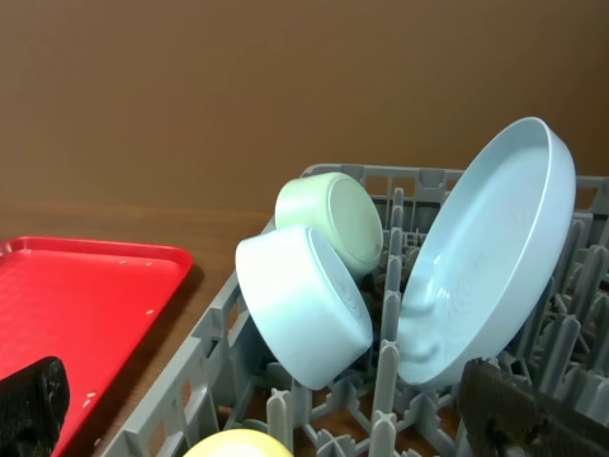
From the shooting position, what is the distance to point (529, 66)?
1.743 feet

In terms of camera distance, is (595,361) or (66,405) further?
(595,361)

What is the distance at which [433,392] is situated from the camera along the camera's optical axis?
0.295m

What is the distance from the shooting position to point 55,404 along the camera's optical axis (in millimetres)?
84

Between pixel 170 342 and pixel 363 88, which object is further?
pixel 363 88

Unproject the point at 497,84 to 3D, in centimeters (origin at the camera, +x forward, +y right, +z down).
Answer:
(54.4, 24.4, -18.3)

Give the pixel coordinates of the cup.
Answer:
(230, 446)

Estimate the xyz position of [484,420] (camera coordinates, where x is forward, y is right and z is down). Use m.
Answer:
(0.090, 0.037, 0.040)

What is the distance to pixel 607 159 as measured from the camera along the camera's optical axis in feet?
1.867

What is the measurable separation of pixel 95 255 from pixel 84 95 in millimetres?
269

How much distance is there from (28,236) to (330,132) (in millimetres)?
448

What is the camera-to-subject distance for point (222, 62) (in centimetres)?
56.6

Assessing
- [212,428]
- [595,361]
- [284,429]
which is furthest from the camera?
[595,361]

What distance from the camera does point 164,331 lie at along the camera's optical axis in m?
0.391

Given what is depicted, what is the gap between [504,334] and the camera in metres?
0.209

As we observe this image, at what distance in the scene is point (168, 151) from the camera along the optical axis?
631 mm

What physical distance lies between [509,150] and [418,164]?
0.292 m

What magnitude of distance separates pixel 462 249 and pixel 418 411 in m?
0.134
